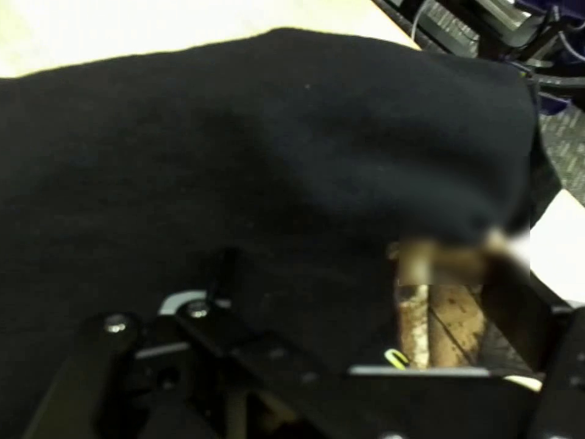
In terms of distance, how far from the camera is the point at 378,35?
0.323 meters

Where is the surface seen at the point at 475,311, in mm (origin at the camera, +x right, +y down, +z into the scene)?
(64, 32, 158)

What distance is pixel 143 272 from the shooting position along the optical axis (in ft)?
0.491

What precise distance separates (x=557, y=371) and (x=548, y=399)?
0.042 ft

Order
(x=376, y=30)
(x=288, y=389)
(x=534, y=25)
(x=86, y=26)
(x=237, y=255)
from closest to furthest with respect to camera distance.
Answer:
(x=288, y=389) → (x=237, y=255) → (x=86, y=26) → (x=376, y=30) → (x=534, y=25)

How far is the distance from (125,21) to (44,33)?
48 mm

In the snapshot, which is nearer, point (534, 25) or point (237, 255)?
point (237, 255)

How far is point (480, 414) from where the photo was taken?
0.278ft

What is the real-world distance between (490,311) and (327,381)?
0.314 feet

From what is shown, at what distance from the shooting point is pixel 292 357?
8.9cm

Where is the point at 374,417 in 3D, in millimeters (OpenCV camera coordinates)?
(13, 32, 72)

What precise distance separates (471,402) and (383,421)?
2.6 centimetres

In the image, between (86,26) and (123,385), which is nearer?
(123,385)

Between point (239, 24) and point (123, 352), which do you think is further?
point (239, 24)

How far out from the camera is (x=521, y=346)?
0.451 ft

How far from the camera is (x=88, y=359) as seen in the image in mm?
92

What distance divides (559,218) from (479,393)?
26.2 centimetres

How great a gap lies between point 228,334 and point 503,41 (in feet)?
1.870

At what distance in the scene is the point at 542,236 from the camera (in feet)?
0.981

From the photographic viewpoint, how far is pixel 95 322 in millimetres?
103

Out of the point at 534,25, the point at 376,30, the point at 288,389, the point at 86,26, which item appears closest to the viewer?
the point at 288,389

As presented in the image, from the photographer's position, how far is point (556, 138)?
5.717ft

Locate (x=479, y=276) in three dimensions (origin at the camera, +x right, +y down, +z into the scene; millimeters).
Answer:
(64, 20, 156)
